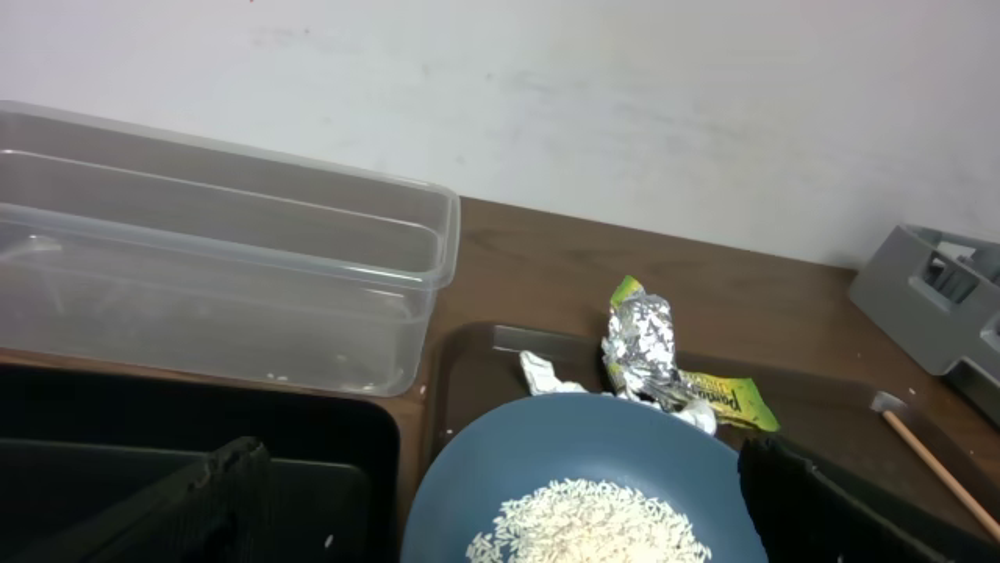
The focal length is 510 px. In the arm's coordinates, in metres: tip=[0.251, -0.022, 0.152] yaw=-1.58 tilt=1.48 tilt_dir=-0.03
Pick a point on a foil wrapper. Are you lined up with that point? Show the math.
Foil wrapper: pixel (641, 344)
Spot straight below the gripper: below the image
Gap right in the image ≈ 0.132 m
Gap up in the image ≈ 0.225 m
Image right, in the arm's axes = (cos(yaw), sin(yaw)) = (cos(-1.58), sin(-1.58)) = (-0.009, -1.000)
Image up, in the arm's axes = (-sin(yaw), cos(yaw)) = (1.000, -0.009)
Move = gap right × image right + gap up × image up = 0.132 × (-0.009, -1.000) + 0.225 × (1.000, -0.009) = (0.224, -0.134) m
Goal = tip + move = (0.251, -0.022) + (0.224, -0.134) = (0.475, -0.156) m
Length of the move = √(0.224² + (-0.134)²) = 0.261 m
Lined up (within 0.02 m)? 0.261 ≥ 0.02, so no
